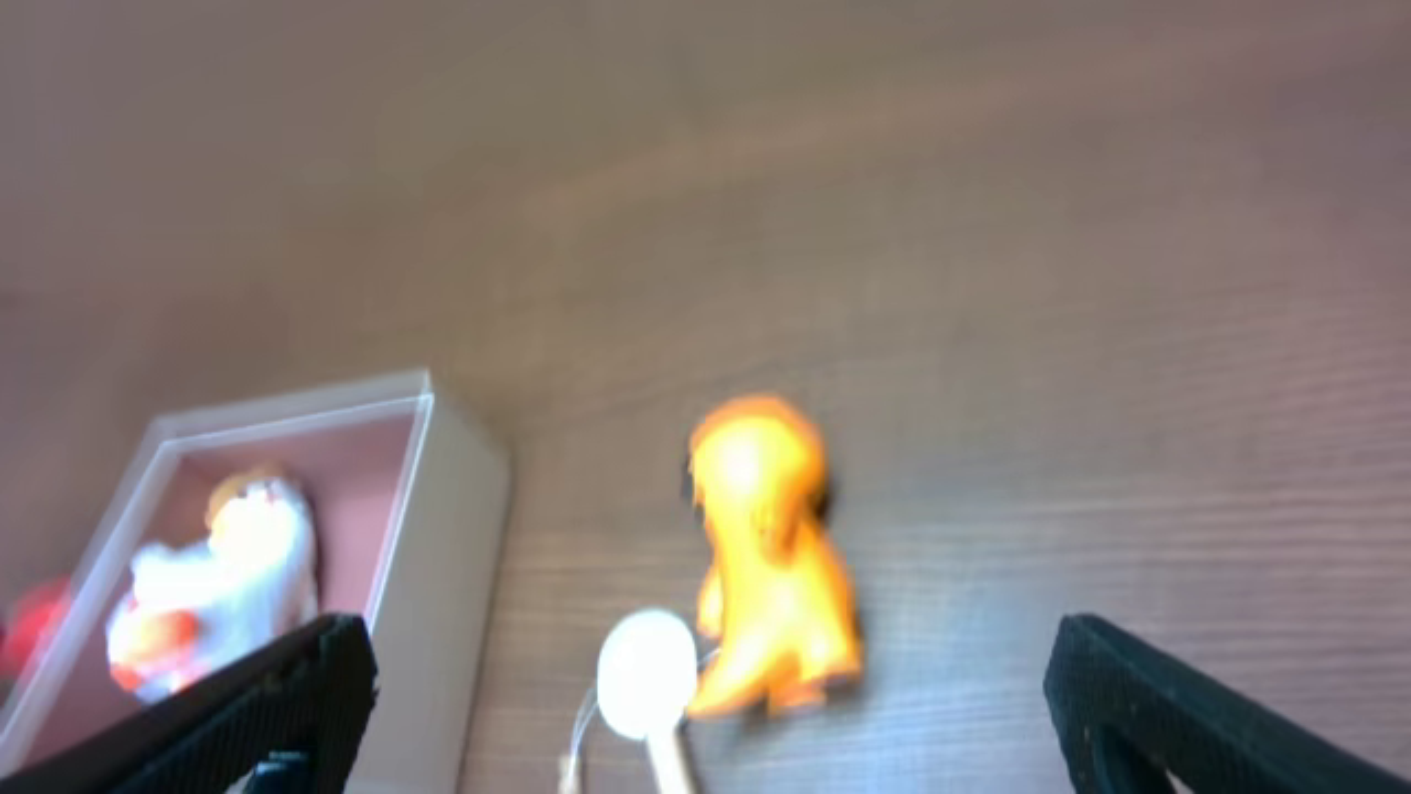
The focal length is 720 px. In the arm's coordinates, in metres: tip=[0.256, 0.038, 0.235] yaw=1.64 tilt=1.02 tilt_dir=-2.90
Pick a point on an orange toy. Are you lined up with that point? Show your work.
Orange toy: pixel (777, 592)
Spot straight below the gripper: (859, 788)
Gap right in the picture ≈ -0.021 m
Gap up in the picture ≈ 0.069 m
Picture right, in the arm's axes = (cos(yaw), sin(yaw)) = (cos(1.64), sin(1.64)) = (-0.069, 0.998)
Picture up, in the arm's axes = (-sin(yaw), cos(yaw)) = (-0.998, -0.069)
Move = gap right × picture right + gap up × picture up = -0.021 × (-0.069, 0.998) + 0.069 × (-0.998, -0.069) = (-0.067, -0.026) m
New position = tip + move = (0.256, 0.038) + (-0.067, -0.026) = (0.189, 0.012) m
Distance to move = √((-0.067)² + (-0.026)²) = 0.072 m
Lined up (within 0.02 m)? 0.072 ≥ 0.02, so no
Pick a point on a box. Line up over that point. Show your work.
Box: pixel (433, 492)
Spot straight below the gripper: (859, 788)
Gap right in the picture ≈ -0.192 m
Gap up in the picture ≈ 0.130 m
Picture right, in the arm's axes = (cos(yaw), sin(yaw)) = (cos(1.64), sin(1.64)) = (-0.069, 0.998)
Picture up, in the arm's axes = (-sin(yaw), cos(yaw)) = (-0.998, -0.069)
Move = gap right × picture right + gap up × picture up = -0.192 × (-0.069, 0.998) + 0.130 × (-0.998, -0.069) = (-0.116, -0.201) m
New position = tip + move = (0.256, 0.038) + (-0.116, -0.201) = (0.140, -0.163) m
Distance to move = √((-0.116)² + (-0.201)²) = 0.232 m
Already lined up (within 0.02 m)? 0.232 ≥ 0.02, so no
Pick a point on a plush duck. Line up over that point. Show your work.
Plush duck: pixel (223, 594)
Spot straight below the gripper: (859, 788)
Gap right in the picture ≈ -0.315 m
Gap up in the picture ≈ 0.089 m
Picture right, in the arm's axes = (cos(yaw), sin(yaw)) = (cos(1.64), sin(1.64)) = (-0.069, 0.998)
Picture up, in the arm's axes = (-sin(yaw), cos(yaw)) = (-0.998, -0.069)
Move = gap right × picture right + gap up × picture up = -0.315 × (-0.069, 0.998) + 0.089 × (-0.998, -0.069) = (-0.067, -0.321) m
New position = tip + move = (0.256, 0.038) + (-0.067, -0.321) = (0.189, -0.283) m
Distance to move = √((-0.067)² + (-0.321)²) = 0.328 m
Already lined up (within 0.02 m)? 0.328 ≥ 0.02, so no
